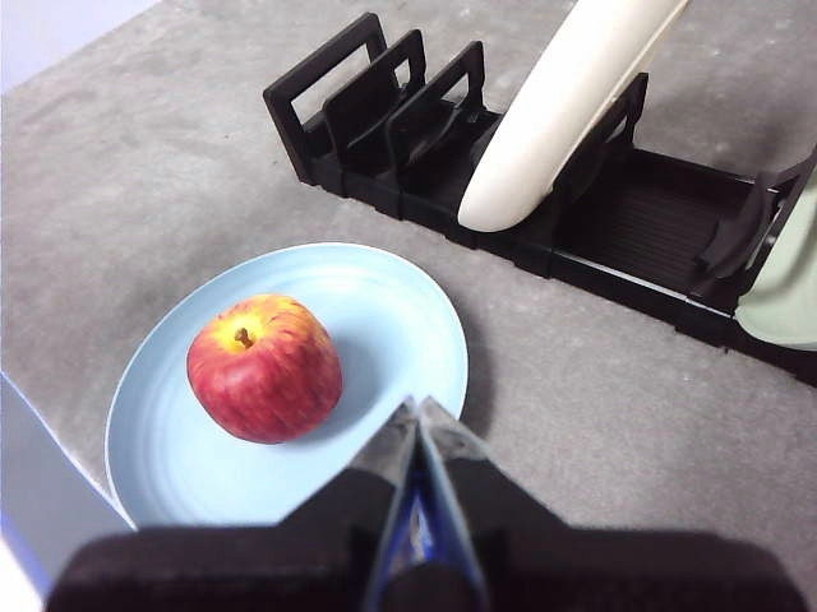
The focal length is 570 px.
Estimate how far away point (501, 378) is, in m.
0.318
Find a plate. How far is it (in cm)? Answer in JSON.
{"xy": [384, 320], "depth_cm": 34.8}
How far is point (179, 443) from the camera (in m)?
0.321
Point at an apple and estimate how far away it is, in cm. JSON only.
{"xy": [264, 367], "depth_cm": 26.3}
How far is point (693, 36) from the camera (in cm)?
48.3
